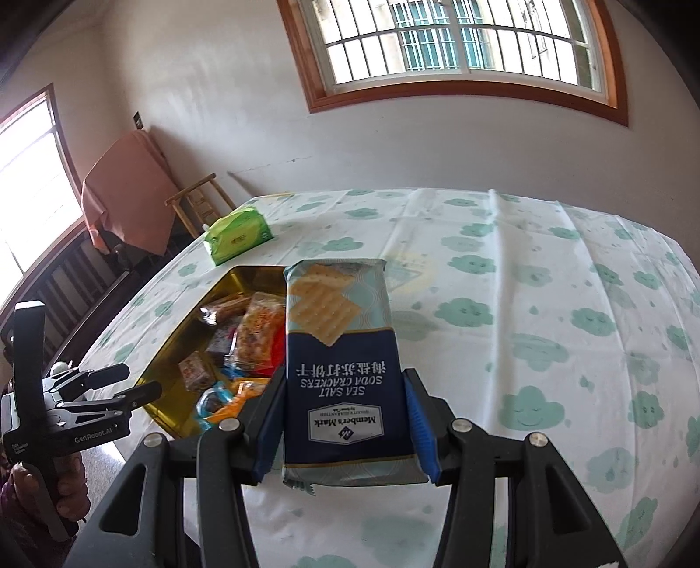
- nearest to cam (point (378, 528)|point (530, 167)): point (378, 528)
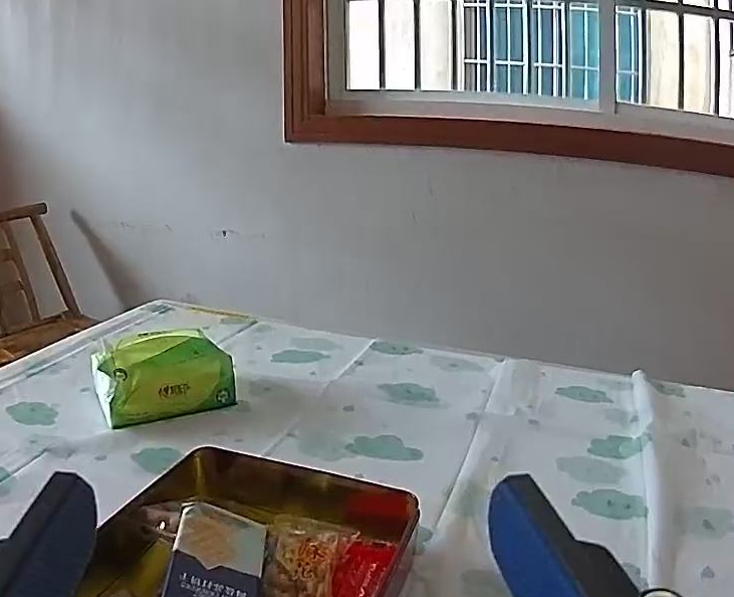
- nearest to cam (point (288, 65)|point (100, 381)): point (100, 381)
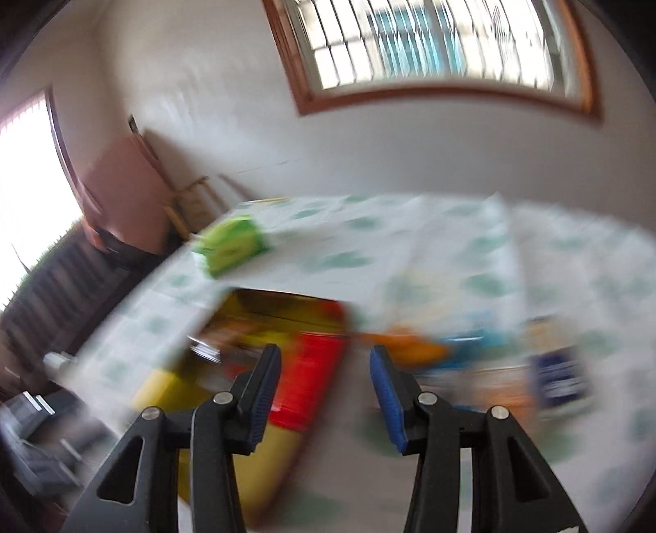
- nearest to cam (point (244, 281)|point (201, 170)): point (244, 281)
